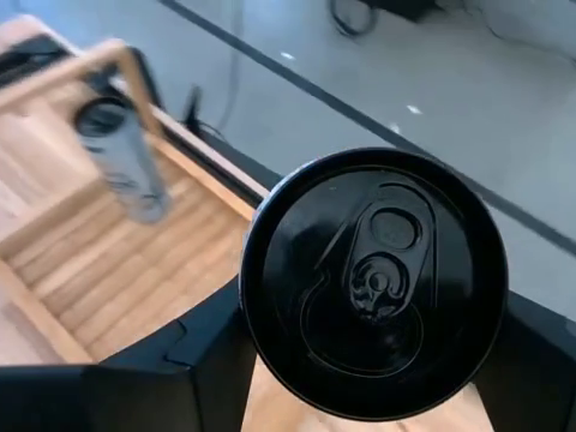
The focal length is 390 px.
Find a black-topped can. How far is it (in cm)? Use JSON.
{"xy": [372, 280], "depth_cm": 8.6}
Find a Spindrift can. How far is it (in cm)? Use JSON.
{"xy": [106, 121], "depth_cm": 37.4}
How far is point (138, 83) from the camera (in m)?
0.467
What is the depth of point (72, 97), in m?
0.605
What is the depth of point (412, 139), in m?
1.715
